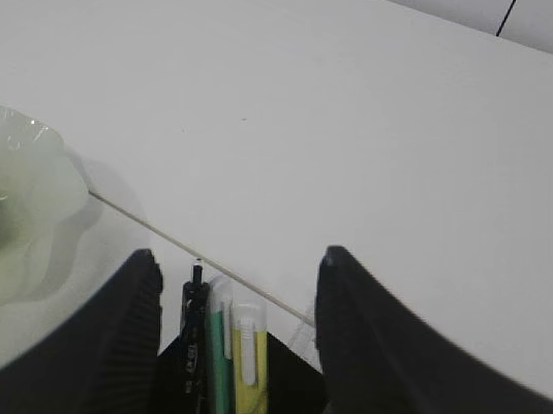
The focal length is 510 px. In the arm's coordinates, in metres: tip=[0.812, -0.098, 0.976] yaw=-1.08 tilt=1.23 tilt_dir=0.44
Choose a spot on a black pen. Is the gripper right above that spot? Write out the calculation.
Black pen: at (192, 340)
Spot straight below the gripper: below the picture
Gap right in the picture: about -0.003 m
Gap up in the picture: about 0.029 m
Picture right, in the arm's axes = (cos(yaw), sin(yaw)) = (cos(-1.08), sin(-1.08)) = (0.471, -0.882)
Picture up, in the arm's axes = (-sin(yaw), cos(yaw)) = (0.882, 0.471)
Move = gap right * picture right + gap up * picture up = -0.003 * (0.471, -0.882) + 0.029 * (0.882, 0.471) = (0.024, 0.016) m
New position = tip + move = (0.812, -0.098) + (0.024, 0.016) = (0.836, -0.082) m
Length of the move = sqrt(0.024^2 + 0.016^2) = 0.029 m
Lined up (within 0.02 m)? 0.029 >= 0.02, so no
